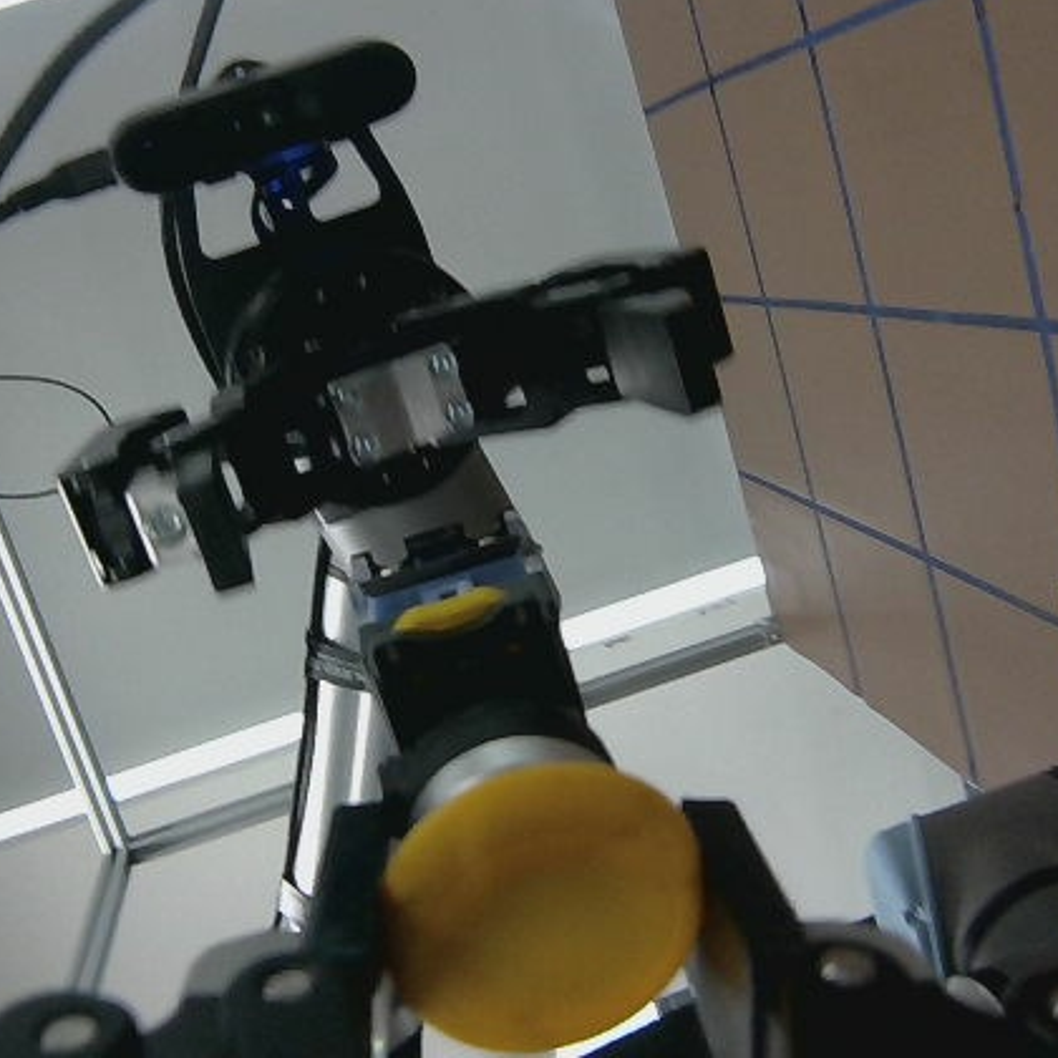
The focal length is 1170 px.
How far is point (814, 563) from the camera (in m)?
1.37
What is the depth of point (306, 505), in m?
0.25
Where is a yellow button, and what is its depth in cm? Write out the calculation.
Pixel: (452, 615)
Endpoints: (399, 631), (505, 597)
Apparent size = sqrt((505 - 399)^2 + (631 - 597)^2) = 111 px
Real size: about 1.8 cm
Depth = focal length * real size / apparent size = 1170 * 1.8 / 111 = 19.0 cm
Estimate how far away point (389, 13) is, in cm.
235.5
